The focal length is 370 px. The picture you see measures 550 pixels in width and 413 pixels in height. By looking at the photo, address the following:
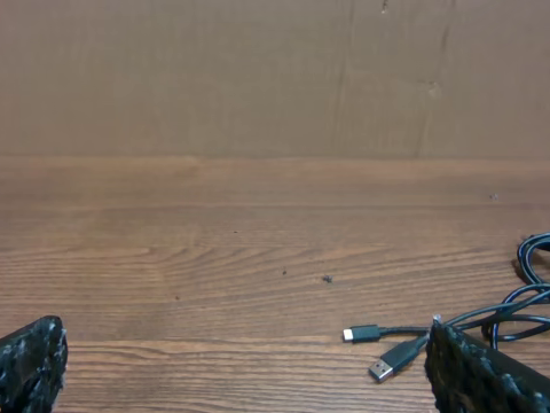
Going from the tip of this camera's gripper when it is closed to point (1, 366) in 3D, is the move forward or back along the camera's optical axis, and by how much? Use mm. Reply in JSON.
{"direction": "back", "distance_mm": 28}

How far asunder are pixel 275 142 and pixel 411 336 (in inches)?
15.15

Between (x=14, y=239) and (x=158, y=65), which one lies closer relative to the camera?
(x=14, y=239)

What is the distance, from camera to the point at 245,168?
576 millimetres

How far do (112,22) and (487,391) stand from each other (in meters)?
0.587

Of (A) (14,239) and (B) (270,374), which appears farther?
(A) (14,239)

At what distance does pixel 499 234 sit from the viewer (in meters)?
0.450

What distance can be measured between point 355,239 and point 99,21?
0.454 metres

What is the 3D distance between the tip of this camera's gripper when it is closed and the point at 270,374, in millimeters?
197

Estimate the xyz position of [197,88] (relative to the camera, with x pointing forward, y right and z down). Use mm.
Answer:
(561, -118, -179)

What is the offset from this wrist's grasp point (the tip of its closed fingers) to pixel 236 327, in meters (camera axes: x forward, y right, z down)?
(0.212, -0.025, 0.066)

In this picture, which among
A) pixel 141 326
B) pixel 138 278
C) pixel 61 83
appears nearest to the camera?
pixel 141 326

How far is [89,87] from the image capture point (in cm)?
54.4

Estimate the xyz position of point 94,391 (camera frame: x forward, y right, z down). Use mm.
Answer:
(249, -125, 129)

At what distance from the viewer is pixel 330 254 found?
399 millimetres

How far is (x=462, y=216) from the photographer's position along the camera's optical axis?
48.3cm

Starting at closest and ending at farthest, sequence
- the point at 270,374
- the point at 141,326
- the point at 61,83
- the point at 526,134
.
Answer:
the point at 270,374 < the point at 141,326 < the point at 61,83 < the point at 526,134

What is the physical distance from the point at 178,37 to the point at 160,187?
21.7cm

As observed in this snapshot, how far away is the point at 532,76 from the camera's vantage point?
601 millimetres

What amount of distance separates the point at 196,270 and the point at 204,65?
32.7cm

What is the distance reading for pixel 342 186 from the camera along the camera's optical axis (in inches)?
21.13

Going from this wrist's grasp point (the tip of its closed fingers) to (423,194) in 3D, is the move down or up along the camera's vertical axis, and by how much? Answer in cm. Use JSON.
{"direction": "up", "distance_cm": 5.0}

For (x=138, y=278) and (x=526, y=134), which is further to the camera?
(x=526, y=134)

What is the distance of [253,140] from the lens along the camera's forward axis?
609 mm

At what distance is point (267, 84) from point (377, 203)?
0.243m

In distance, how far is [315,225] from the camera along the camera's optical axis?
447 mm

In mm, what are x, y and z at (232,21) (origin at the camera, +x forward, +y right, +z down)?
(521, -61, -261)
